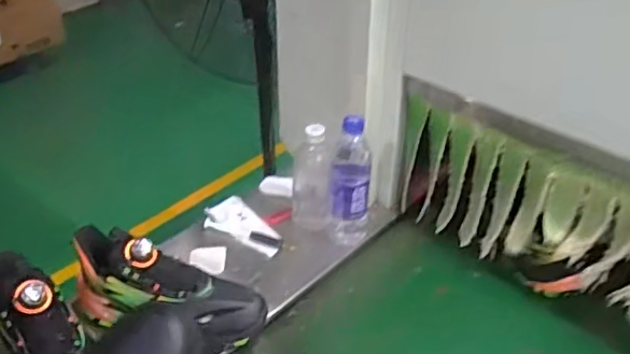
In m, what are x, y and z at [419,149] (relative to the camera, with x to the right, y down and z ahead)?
(0.163, -0.044, 0.944)

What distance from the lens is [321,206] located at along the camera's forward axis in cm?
95.0

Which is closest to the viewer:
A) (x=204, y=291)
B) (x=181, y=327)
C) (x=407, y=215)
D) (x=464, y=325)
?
(x=181, y=327)

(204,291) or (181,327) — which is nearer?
(181,327)

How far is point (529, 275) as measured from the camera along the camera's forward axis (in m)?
0.934

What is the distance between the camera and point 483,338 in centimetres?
84.3

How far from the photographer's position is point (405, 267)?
0.992 meters

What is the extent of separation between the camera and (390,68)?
904 mm

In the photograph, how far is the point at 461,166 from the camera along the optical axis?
90.4 cm

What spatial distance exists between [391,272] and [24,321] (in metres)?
0.543

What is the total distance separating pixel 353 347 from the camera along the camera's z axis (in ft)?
2.831

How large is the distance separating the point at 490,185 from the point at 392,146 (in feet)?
0.545

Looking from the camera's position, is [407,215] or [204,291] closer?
[204,291]

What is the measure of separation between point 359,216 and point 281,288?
6.45 inches

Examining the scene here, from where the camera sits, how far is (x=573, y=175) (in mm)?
780

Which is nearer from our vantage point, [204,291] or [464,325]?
[204,291]

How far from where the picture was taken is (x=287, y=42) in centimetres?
102.9

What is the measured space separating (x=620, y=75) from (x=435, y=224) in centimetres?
36.1

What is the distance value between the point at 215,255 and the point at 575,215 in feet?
1.717

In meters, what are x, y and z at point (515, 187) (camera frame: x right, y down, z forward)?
(0.282, 0.015, 0.851)

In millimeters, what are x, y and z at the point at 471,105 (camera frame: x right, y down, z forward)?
(219, -100, 845)

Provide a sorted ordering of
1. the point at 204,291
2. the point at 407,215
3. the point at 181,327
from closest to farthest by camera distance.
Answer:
the point at 181,327
the point at 204,291
the point at 407,215

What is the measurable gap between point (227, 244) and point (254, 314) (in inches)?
7.82
